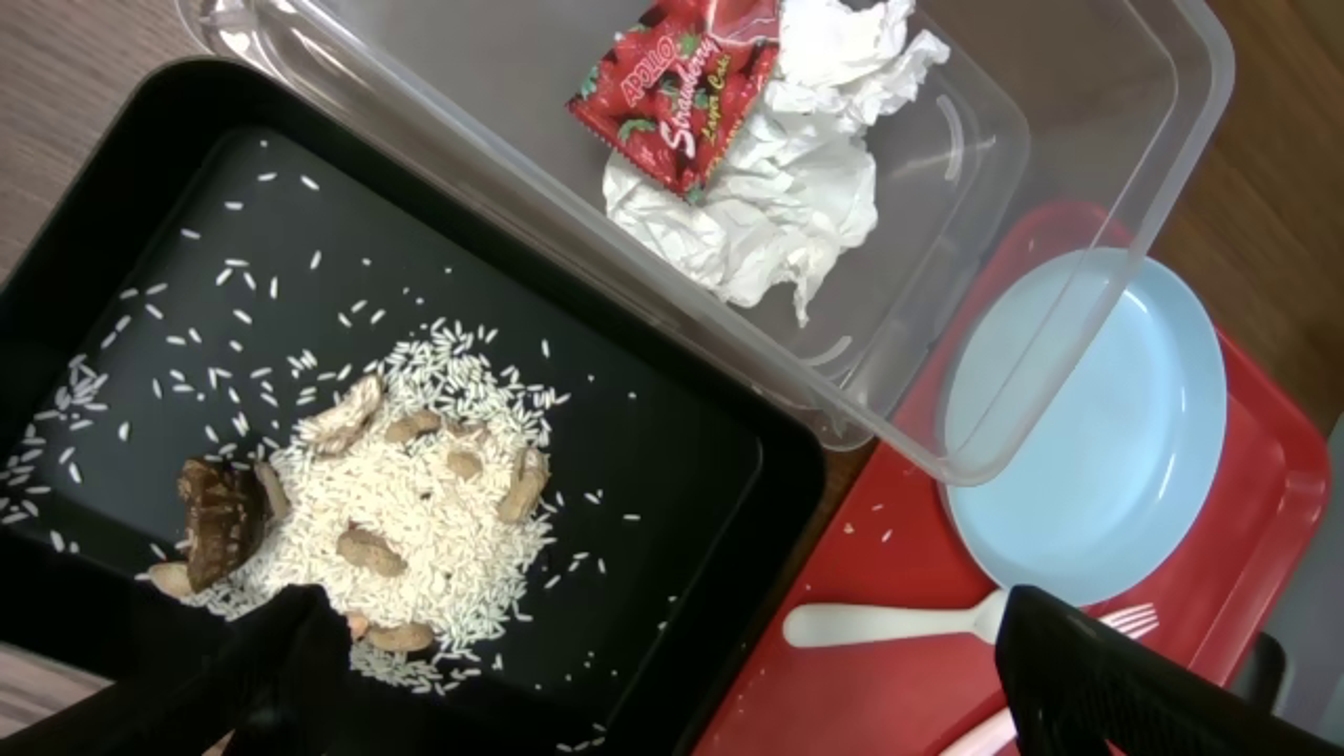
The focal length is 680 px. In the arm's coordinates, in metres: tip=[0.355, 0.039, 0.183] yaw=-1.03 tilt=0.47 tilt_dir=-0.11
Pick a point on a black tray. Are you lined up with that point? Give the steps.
Black tray: at (698, 460)
Where the gripper would land: (532, 423)
Gap right in the picture ≈ 0.072 m
Gap up in the picture ≈ -0.020 m
Picture right, in the arm's axes = (cos(yaw), sin(yaw)) = (cos(-1.03), sin(-1.03)) = (0.515, -0.857)
Picture up, in the arm's axes = (-sin(yaw), cos(yaw)) = (0.857, 0.515)
Move = gap right × picture right + gap up × picture up = 0.072 × (0.515, -0.857) + (-0.020) × (0.857, 0.515) = (0.020, -0.072) m
New position = tip + move = (0.355, 0.039) + (0.020, -0.072) = (0.375, -0.033) m
Length of the move = √(0.020² + (-0.072)²) = 0.075 m
Lined up (within 0.02 m)? 0.075 ≥ 0.02, so no
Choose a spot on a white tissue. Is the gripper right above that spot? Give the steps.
White tissue: at (786, 211)
Where the gripper would land: (532, 423)
Gap right in the picture ≈ 0.103 m
Gap up in the picture ≈ 0.088 m
Picture right, in the arm's axes = (cos(yaw), sin(yaw)) = (cos(-1.03), sin(-1.03)) = (0.515, -0.857)
Picture up, in the arm's axes = (-sin(yaw), cos(yaw)) = (0.857, 0.515)
Move = gap right × picture right + gap up × picture up = 0.103 × (0.515, -0.857) + 0.088 × (0.857, 0.515) = (0.128, -0.043) m
New position = tip + move = (0.355, 0.039) + (0.128, -0.043) = (0.483, -0.004) m
Length of the move = √(0.128² + (-0.043)²) = 0.135 m
Lined up (within 0.02 m)? 0.135 ≥ 0.02, so no
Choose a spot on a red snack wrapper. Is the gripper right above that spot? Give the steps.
Red snack wrapper: at (668, 91)
Where the gripper would land: (532, 423)
Gap right in the picture ≈ 0.048 m
Gap up in the picture ≈ 0.126 m
Picture right, in the arm's axes = (cos(yaw), sin(yaw)) = (cos(-1.03), sin(-1.03)) = (0.515, -0.857)
Picture up, in the arm's axes = (-sin(yaw), cos(yaw)) = (0.857, 0.515)
Move = gap right × picture right + gap up × picture up = 0.048 × (0.515, -0.857) + 0.126 × (0.857, 0.515) = (0.133, 0.024) m
New position = tip + move = (0.355, 0.039) + (0.133, 0.024) = (0.488, 0.063) m
Length of the move = √(0.133² + 0.024²) = 0.135 m
Lined up (within 0.02 m)? 0.135 ≥ 0.02, so no
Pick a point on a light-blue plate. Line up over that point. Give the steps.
Light-blue plate: at (1072, 526)
Where the gripper would land: (532, 423)
Gap right in the picture ≈ 0.289 m
Gap up in the picture ≈ -0.068 m
Picture right, in the arm's axes = (cos(yaw), sin(yaw)) = (cos(-1.03), sin(-1.03)) = (0.515, -0.857)
Picture up, in the arm's axes = (-sin(yaw), cos(yaw)) = (0.857, 0.515)
Move = gap right × picture right + gap up × picture up = 0.289 × (0.515, -0.857) + (-0.068) × (0.857, 0.515) = (0.091, -0.283) m
New position = tip + move = (0.355, 0.039) + (0.091, -0.283) = (0.446, -0.244) m
Length of the move = √(0.091² + (-0.283)²) = 0.297 m
Lined up before moving (within 0.02 m)? 0.297 ≥ 0.02, so no
